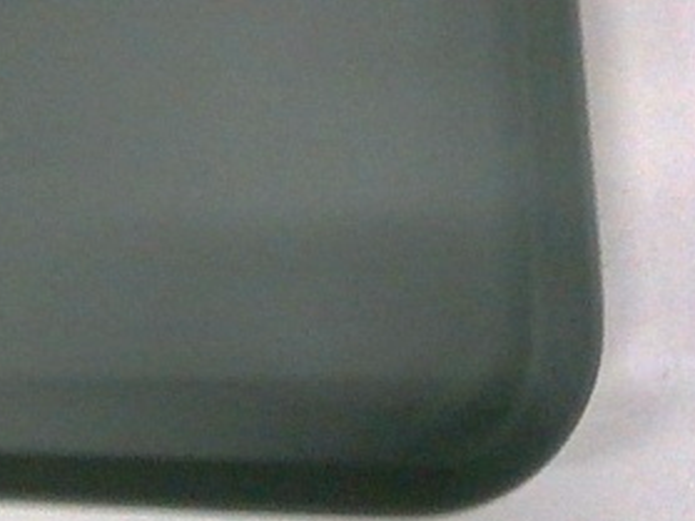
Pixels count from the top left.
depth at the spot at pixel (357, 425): 18.5 cm
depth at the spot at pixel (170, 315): 19.6 cm
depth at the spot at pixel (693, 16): 20.5 cm
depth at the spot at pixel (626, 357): 18.5 cm
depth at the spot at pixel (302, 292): 19.4 cm
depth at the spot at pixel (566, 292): 18.6 cm
